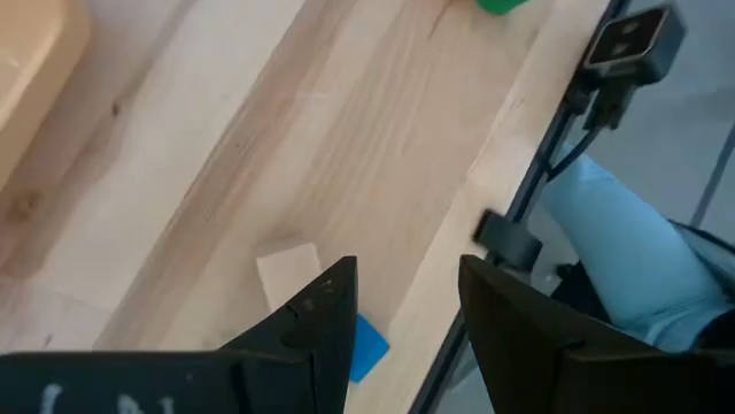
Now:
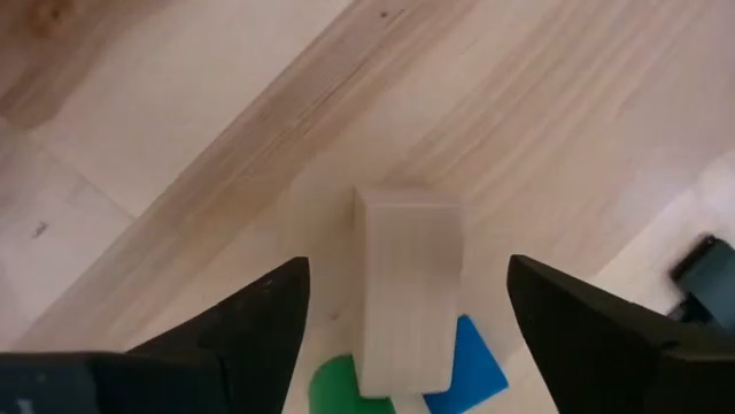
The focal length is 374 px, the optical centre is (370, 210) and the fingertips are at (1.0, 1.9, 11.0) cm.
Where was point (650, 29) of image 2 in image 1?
[402, 102]
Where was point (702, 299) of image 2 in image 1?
[496, 249]
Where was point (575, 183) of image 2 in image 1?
[391, 202]
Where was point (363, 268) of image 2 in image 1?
[264, 300]
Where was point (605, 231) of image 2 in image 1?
[421, 224]
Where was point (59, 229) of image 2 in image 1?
[61, 336]
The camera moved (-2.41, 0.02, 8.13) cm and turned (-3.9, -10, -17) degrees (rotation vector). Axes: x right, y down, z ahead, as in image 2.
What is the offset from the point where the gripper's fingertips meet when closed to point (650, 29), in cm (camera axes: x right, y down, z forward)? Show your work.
Match in image 1: (402, 102)
Lens distortion: small
Corrected for the turn = (402, 102) rotated by (3.9, 10, 17) degrees = (506, 94)
Shift in x = 506 - 650 = -144 px
Pixels from centre = 506 - 370 = 136 px
Depth = (focal length · move right - pixels from centre · move ahead) / shift = (374 · (-2.41) - 136 · 8.13) / (-144) = (-901.34 - 1105.68) / (-144) = -2007.02 / (-144) = 13.9 cm
Right of the camera ≈ 10.6 cm
Down from the camera ≈ -6.9 cm
From the fingertips = (right, down, depth) - fingertips = (10.6, -6.9, 13.9) - (1.0, 1.9, 11.0) = (9.6, -8.8, 2.9) cm
Between the fingers? no
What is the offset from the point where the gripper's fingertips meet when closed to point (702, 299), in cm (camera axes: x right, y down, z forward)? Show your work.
Match in image 1: (496, 249)
Lens distortion: small
Corrected for the turn = (496, 249) rotated by (3.9, 10, 17) degrees = (557, 273)
Shift in x = 557 - 702 = -145 px
Pixels from centre = 557 - 370 = 187 px
Depth = (focal length · move right - pixels from centre · move ahead) / shift = (374 · (-2.41) - 187 · 8.13) / (-145) = (-901.34 - 1520.31) / (-145) = -2421.65 / (-145) = 16.7 cm
Right of the camera ≈ 15.1 cm
Down from the camera ≈ 4.0 cm
From the fingertips = (right, down, depth) - fingertips = (15.1, 4.0, 16.7) - (1.0, 1.9, 11.0) = (14.1, 2.1, 5.7) cm
Between the fingers? no
